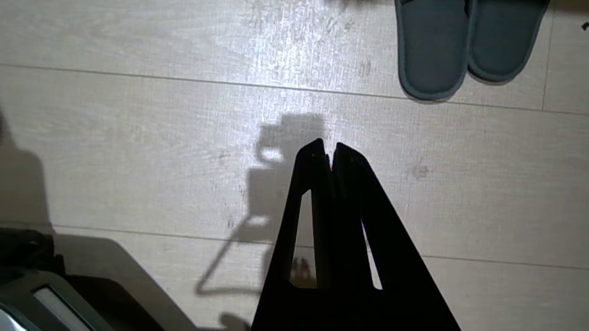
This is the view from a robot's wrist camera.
Camera-to-point (140, 35) range in cm? No need to be exact. Say it as you would aloud.
=> fifty-three centimetres
Can you tell how far point (488, 32) is from the camera in cm? No need to be exact. Say it as you would aloud.
=> fifty-two centimetres
How far does point (194, 108) lie from the point of view of this shot in cm? No need to be exact. Say it as you would aloud.
=> fifty-four centimetres
the depth at point (188, 264) in cm? No need to be exact. Say it as you would aloud.
=> fifty-five centimetres
Work out how far point (140, 35) is from point (488, 32). [cm] No need to be exact. Say it as you would aloud.
=> forty-two centimetres
